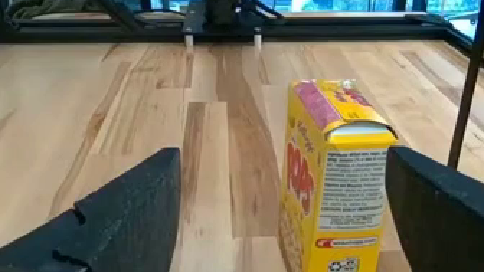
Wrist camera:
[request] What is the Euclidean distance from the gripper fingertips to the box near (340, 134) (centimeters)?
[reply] Around 12.8 cm, I'd say.
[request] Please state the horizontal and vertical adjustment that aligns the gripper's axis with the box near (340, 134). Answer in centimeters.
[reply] Move the gripper 3.6 cm to the right and 4.8 cm down.
